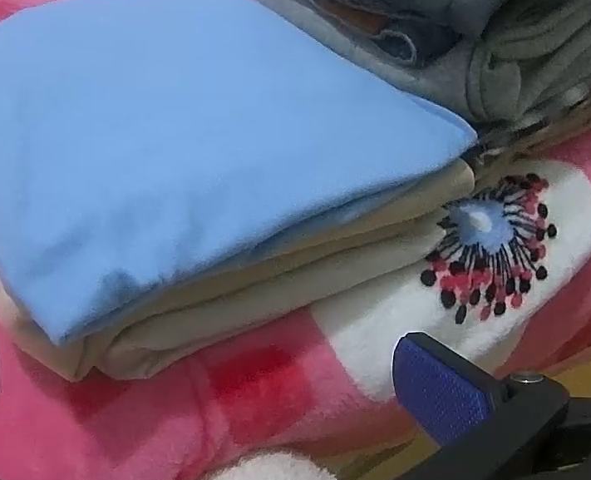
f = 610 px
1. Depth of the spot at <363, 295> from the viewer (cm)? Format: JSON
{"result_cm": 31.7}
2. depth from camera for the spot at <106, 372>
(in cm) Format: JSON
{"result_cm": 25.4}
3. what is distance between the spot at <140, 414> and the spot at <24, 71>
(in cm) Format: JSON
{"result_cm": 19.4}
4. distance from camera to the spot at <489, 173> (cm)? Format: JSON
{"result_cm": 37.8}
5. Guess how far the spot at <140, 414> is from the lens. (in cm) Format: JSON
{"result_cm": 25.1}
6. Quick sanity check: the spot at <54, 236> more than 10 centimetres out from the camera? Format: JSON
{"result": true}
